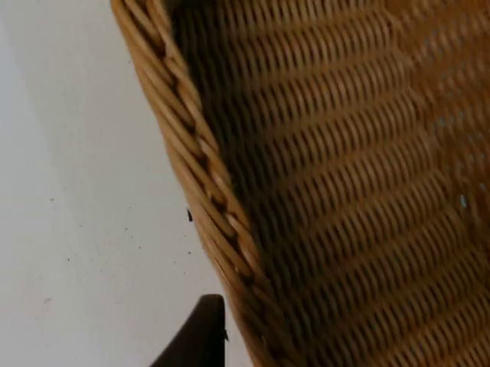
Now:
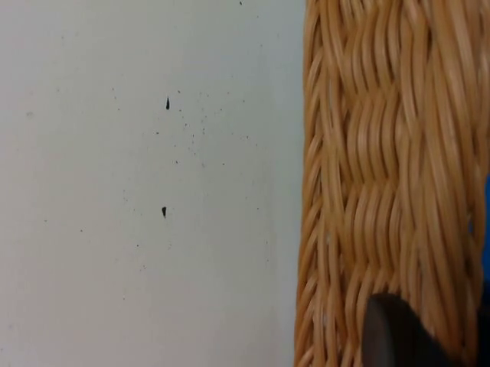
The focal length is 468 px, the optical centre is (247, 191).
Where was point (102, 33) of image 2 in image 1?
[101, 171]
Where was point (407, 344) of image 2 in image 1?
on the gripper
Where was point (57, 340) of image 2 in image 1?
out of view
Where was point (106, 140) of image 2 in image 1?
[144, 287]
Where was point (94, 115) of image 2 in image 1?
[122, 267]
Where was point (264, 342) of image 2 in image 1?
out of view
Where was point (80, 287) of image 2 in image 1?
out of view
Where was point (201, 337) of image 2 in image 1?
out of view
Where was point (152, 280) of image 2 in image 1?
out of view
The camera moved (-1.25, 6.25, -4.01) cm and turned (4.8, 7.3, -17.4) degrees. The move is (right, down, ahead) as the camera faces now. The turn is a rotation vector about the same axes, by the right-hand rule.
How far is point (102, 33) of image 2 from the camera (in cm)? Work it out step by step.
Same point in image 1: (101, 171)
Lens distortion: small
Without the rotation = (101, 171) rotated by (-4.8, -7.3, 17.4) degrees = (42, 156)
Parallax in y = 156 - 33 = 123 px
Pixels from centre = 156 - 191 = -35 px
Depth = (focal length * move down - pixels from centre * move ahead) / parallax = (468 * 6.25 - (-35) * (-4.01)) / 123 = (2925 - 140.35) / 123 = 2784.65 / 123 = 22.6 cm
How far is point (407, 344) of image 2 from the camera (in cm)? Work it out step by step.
Same point in image 1: it moves with the camera, so can't triangulate
Depth: about 8.8 cm
